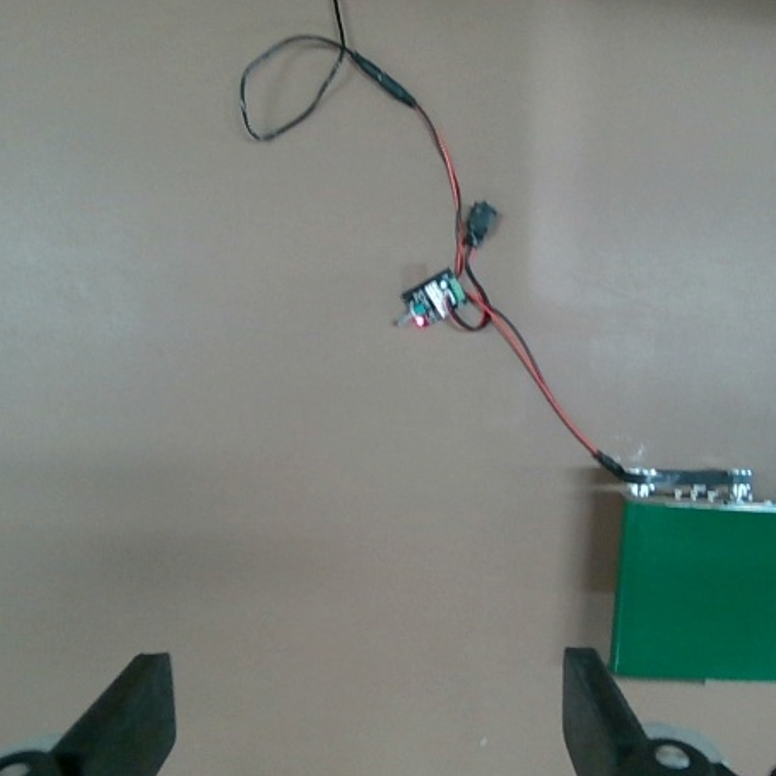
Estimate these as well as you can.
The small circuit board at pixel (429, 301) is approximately 1.4 in in width.
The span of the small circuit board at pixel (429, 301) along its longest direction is 2.4 in.
